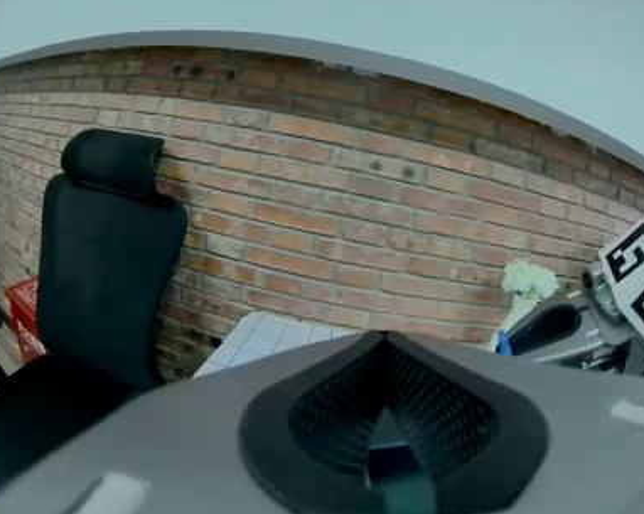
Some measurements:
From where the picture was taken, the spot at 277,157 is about 623 millimeters away.
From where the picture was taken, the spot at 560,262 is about 567 millimeters away.
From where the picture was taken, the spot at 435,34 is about 369 millimeters away.
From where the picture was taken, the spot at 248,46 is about 498 millimeters away.
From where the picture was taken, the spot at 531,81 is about 351 millimeters away.
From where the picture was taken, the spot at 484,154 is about 538 millimeters away.
